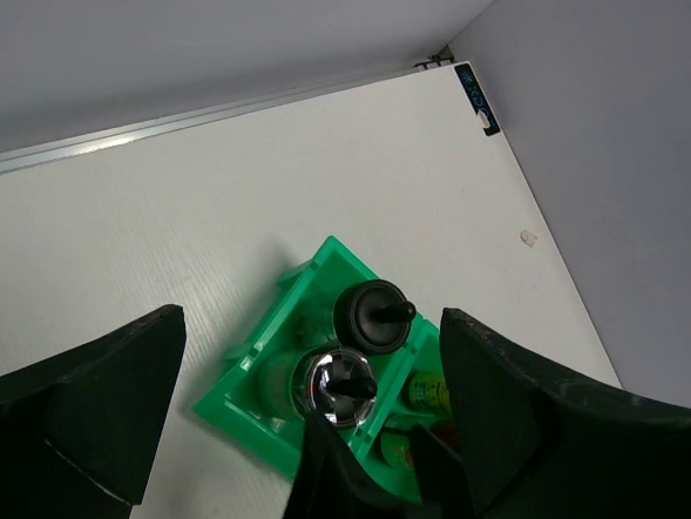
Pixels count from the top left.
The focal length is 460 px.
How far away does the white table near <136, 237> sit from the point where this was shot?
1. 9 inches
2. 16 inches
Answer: 2
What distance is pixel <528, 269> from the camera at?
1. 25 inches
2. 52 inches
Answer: 1
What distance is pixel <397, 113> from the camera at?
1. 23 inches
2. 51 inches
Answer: 1
